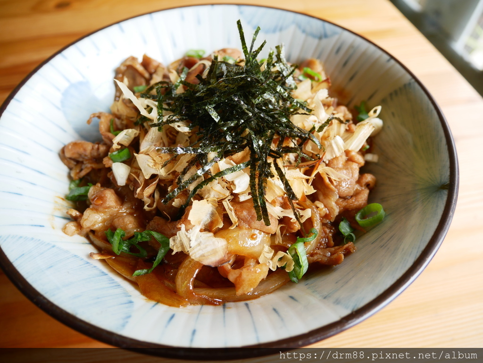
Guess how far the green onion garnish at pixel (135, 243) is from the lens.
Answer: 18.6 cm
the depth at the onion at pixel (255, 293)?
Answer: 17.4 cm
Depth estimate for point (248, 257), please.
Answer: 17.5 cm
